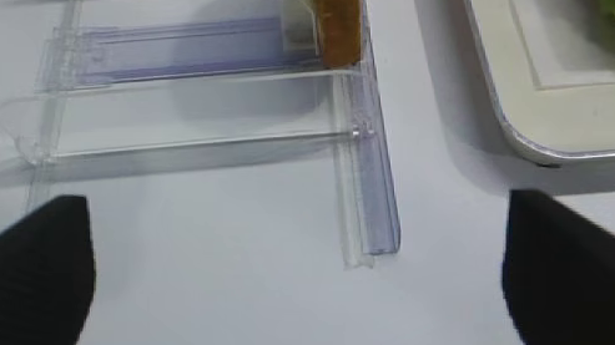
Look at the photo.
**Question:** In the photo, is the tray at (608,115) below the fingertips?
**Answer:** no

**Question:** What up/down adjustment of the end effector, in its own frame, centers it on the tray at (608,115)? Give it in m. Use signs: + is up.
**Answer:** -0.054

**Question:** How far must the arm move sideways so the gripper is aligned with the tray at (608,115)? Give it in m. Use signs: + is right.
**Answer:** 0.161

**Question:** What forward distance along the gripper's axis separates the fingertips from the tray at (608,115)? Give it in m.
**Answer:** 0.184

